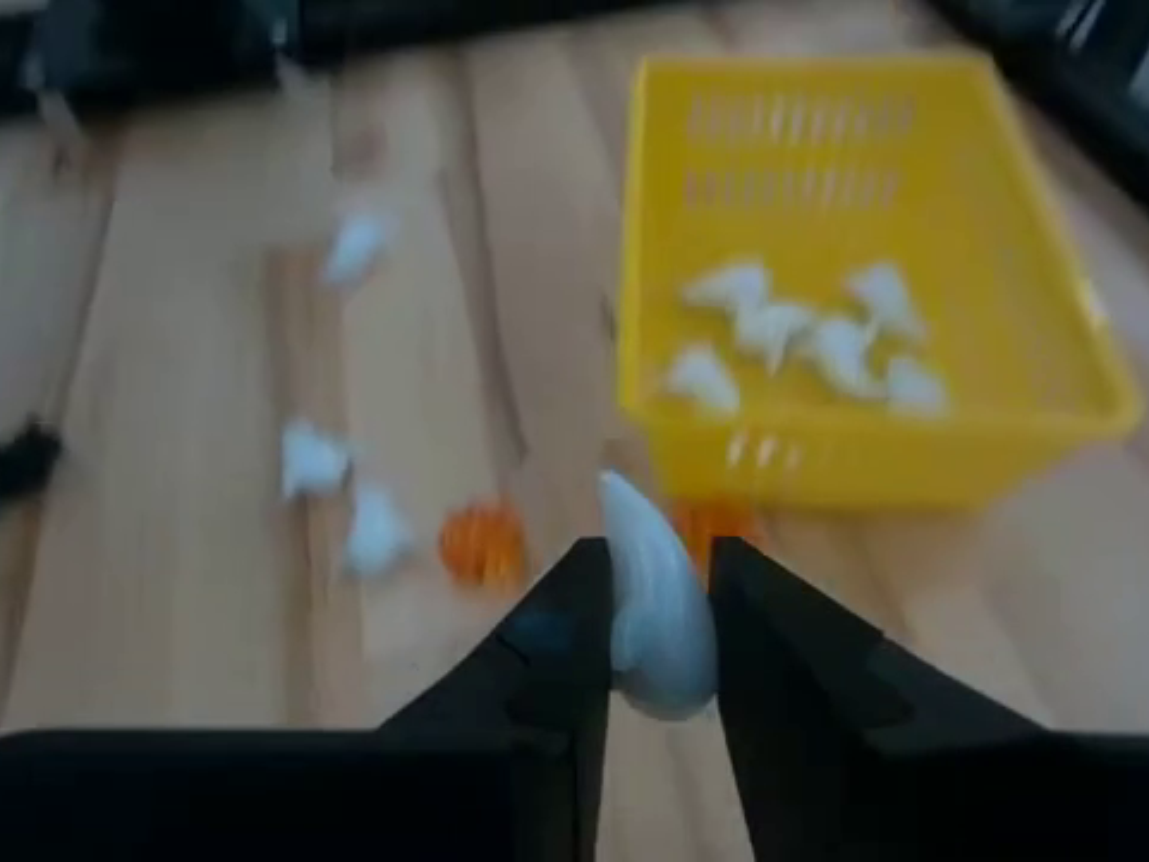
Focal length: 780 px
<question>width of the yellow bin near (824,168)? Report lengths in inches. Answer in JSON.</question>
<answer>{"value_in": 4.5}</answer>
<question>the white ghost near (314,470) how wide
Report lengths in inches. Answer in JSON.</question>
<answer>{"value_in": 0.8}</answer>
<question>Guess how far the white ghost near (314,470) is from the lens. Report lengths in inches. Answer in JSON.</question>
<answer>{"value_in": 8.8}</answer>
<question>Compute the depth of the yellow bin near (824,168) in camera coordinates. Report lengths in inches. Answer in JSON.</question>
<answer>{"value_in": 10.8}</answer>
